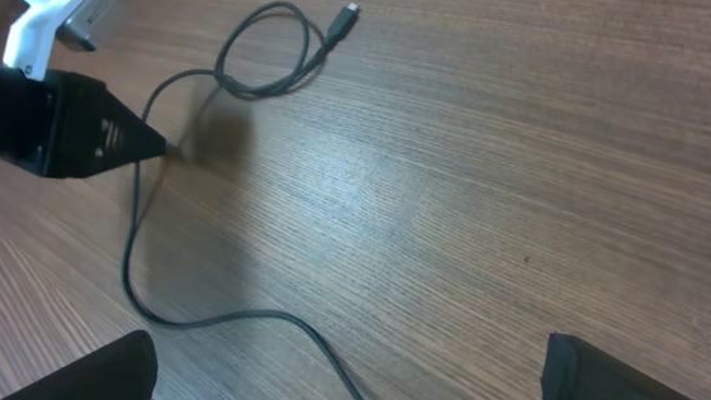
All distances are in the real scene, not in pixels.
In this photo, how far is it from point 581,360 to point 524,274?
14.4 cm

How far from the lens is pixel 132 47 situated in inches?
16.58

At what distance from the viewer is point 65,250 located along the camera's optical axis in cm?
36.2

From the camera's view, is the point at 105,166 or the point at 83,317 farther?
the point at 83,317

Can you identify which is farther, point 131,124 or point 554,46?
point 131,124

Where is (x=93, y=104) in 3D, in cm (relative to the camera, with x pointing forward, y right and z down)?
(26.4, -17.0, -6.2)

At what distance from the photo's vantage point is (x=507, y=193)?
23.4cm

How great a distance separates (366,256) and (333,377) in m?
0.073

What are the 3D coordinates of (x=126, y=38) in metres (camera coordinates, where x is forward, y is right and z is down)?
(0.430, -0.241, -0.170)

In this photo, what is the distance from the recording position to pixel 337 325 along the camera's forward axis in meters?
0.247

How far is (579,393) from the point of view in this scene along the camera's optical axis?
8.2cm

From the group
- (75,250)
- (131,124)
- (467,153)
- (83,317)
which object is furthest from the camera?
(75,250)

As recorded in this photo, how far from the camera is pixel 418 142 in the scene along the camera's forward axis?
0.869 feet

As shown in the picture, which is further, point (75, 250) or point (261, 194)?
point (75, 250)

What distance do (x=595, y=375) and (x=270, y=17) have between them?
1.175 ft

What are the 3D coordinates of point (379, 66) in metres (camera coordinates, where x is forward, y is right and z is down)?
(0.295, 0.017, -0.096)

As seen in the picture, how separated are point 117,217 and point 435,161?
272 mm

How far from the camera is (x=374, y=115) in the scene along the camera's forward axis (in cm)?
28.4

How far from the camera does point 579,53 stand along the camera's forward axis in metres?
0.243

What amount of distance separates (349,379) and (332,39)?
243 mm

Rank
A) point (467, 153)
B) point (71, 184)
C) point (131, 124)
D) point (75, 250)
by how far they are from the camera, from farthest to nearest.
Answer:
point (71, 184), point (75, 250), point (131, 124), point (467, 153)

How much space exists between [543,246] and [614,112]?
8.6 cm

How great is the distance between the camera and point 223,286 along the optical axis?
286 mm
